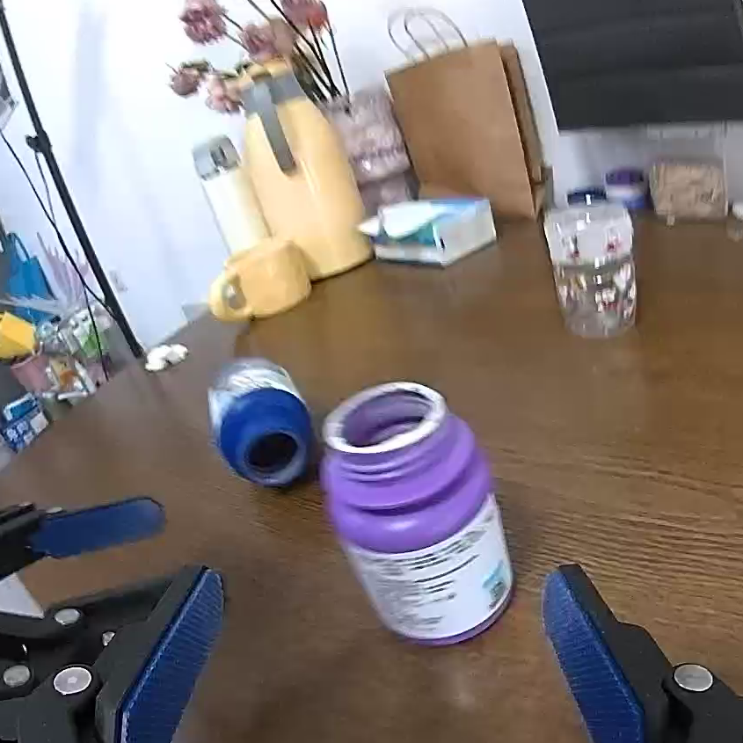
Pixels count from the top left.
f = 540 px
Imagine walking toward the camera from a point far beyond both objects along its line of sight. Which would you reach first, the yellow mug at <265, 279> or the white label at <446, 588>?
the yellow mug
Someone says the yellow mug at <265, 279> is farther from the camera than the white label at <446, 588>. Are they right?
yes
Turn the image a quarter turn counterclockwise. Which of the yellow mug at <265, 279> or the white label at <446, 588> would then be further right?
the white label
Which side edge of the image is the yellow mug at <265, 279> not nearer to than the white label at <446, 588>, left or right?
right
